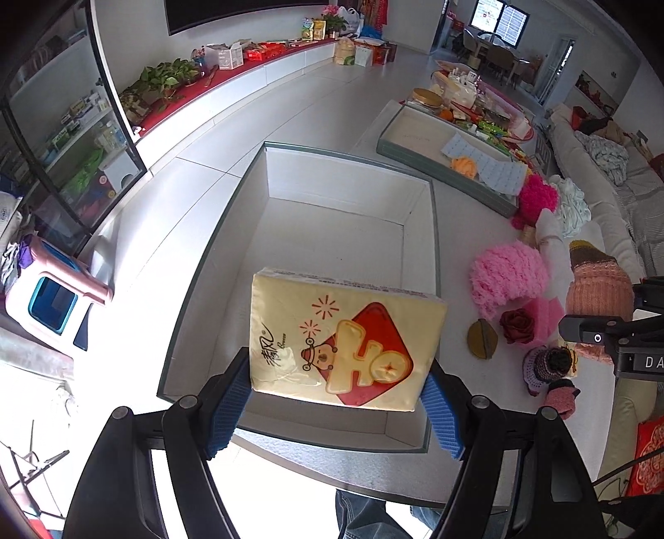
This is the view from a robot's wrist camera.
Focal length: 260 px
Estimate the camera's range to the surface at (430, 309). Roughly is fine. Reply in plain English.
Around 8 cm.
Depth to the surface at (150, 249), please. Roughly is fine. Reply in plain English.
It's 89 cm away.
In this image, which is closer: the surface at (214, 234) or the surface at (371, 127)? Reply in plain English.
The surface at (214, 234) is nearer.
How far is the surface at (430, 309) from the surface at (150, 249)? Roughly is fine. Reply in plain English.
116 cm
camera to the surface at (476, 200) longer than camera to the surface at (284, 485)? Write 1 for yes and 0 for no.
0
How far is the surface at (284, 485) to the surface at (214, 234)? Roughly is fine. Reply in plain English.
Somewhere around 79 cm.
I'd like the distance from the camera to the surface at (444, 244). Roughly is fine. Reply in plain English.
35 cm from the camera.
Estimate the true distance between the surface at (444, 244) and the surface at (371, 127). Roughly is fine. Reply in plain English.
My estimate is 28 cm.
